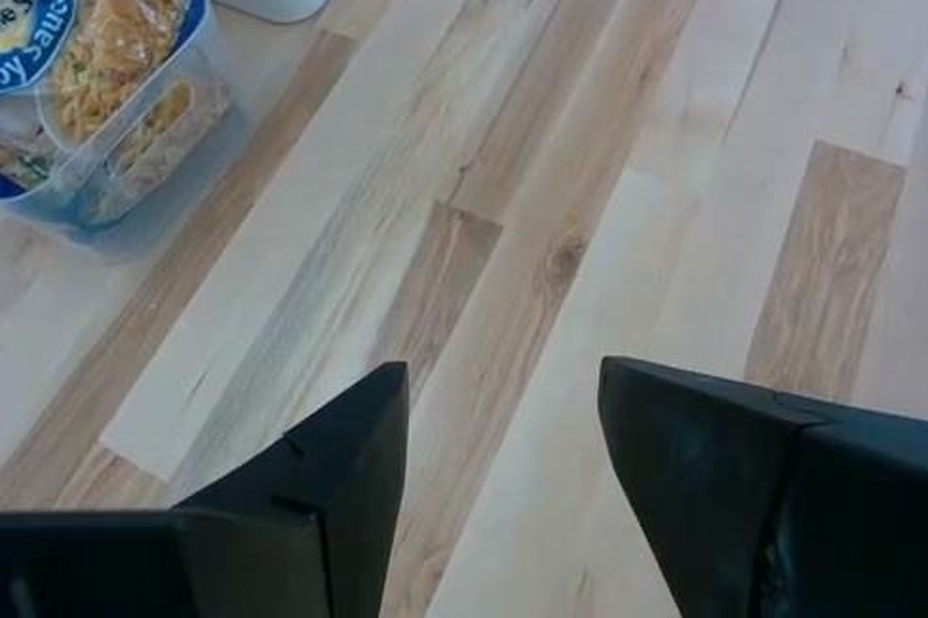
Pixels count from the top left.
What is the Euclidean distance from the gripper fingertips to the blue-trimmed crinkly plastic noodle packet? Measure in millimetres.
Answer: about 241 millimeters
